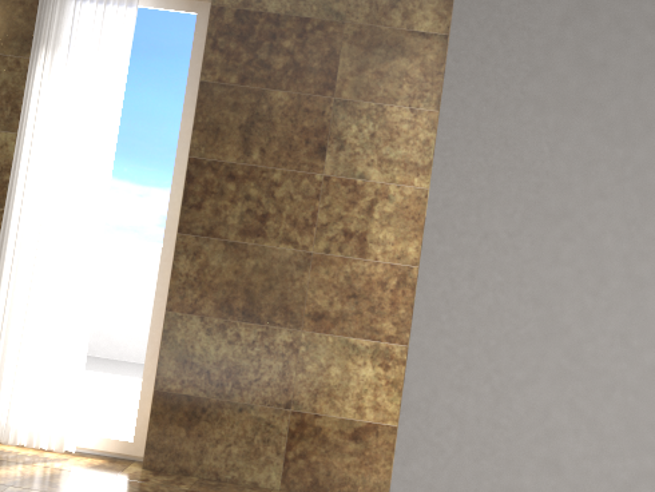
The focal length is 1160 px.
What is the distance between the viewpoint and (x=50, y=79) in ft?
17.8

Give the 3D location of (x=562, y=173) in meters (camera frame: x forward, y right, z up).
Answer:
(1.45, 0.30, 0.09)

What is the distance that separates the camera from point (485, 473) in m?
1.48

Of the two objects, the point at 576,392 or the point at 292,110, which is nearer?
the point at 576,392

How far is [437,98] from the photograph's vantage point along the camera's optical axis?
207 inches

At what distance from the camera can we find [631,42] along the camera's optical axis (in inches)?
56.2

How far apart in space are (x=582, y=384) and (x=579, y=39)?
432 millimetres

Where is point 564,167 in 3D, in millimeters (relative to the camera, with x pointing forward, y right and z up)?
(1446, 300, 98)

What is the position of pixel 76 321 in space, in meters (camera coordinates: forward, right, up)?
(5.46, -1.14, -0.33)

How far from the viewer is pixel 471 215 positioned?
4.81 feet

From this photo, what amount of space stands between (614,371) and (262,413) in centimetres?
407

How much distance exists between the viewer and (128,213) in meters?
20.4

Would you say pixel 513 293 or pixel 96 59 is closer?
pixel 513 293

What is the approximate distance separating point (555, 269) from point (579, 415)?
0.18 meters

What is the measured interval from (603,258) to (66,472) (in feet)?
13.9

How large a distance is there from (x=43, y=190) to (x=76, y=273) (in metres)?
0.42

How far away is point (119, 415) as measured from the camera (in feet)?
21.6

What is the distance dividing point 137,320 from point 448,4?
3809mm

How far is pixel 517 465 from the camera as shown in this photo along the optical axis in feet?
4.84

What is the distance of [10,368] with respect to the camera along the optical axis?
5.51m

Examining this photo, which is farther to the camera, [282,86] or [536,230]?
[282,86]
